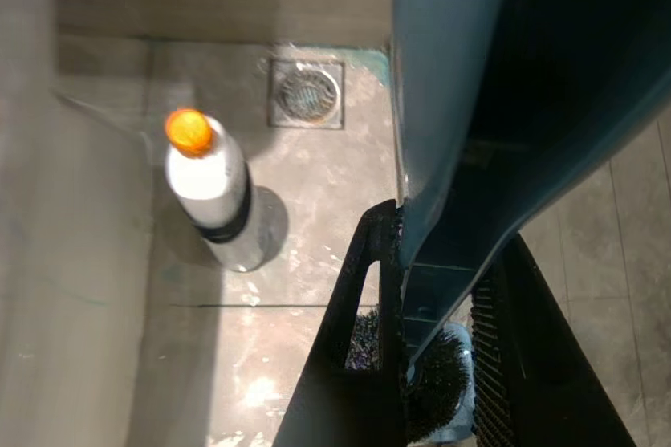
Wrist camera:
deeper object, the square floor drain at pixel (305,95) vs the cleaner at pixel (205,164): the square floor drain
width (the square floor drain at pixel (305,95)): 9.4 cm
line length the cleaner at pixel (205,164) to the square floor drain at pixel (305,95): 30.8 cm
